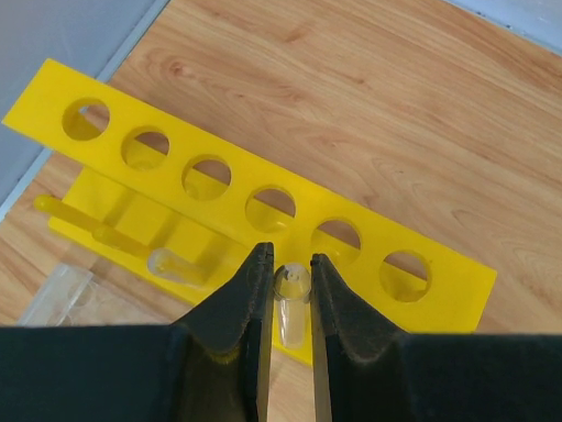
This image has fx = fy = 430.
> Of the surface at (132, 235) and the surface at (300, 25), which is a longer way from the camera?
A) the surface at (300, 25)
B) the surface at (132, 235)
A
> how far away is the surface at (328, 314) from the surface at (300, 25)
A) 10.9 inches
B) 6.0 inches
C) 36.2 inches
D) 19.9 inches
A
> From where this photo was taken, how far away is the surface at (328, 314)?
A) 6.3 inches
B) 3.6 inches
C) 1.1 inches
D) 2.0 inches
B
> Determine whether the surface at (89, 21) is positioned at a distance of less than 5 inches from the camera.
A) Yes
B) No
B
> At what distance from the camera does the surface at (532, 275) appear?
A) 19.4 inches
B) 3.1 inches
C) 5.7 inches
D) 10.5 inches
D
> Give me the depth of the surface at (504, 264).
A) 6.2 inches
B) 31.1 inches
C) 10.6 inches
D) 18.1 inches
C
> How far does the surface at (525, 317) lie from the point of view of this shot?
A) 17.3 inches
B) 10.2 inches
B
